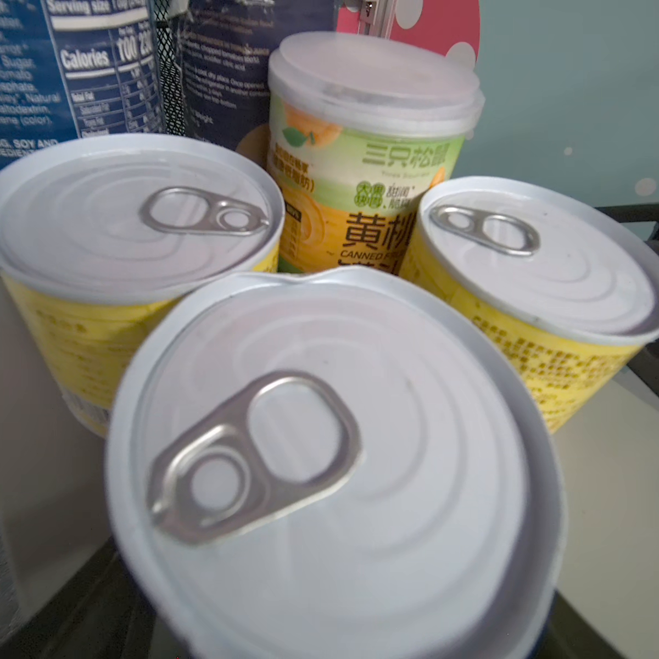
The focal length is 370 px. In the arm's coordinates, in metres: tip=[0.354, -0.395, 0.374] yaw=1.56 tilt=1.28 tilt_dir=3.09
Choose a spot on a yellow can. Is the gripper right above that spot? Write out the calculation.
Yellow can: at (549, 275)
Where the gripper would land: (306, 531)
Offset right in the picture: about 0.062 m
Offset up in the picture: about 0.048 m
Picture right, in the arm's axes = (cos(yaw), sin(yaw)) = (cos(1.56), sin(1.56)) = (0.011, 1.000)
Picture up, in the arm's axes = (-sin(yaw), cos(yaw)) = (-1.000, 0.011)
Move = offset right * picture right + offset up * picture up = 0.062 * (0.011, 1.000) + 0.048 * (-1.000, 0.011) = (-0.047, 0.063) m
Goal = tip + move = (0.354, -0.395) + (-0.047, 0.063) = (0.307, -0.332) m
Distance to move = sqrt((-0.047)^2 + 0.063^2) = 0.079 m
Lined up (within 0.02 m)? 0.079 >= 0.02, so no
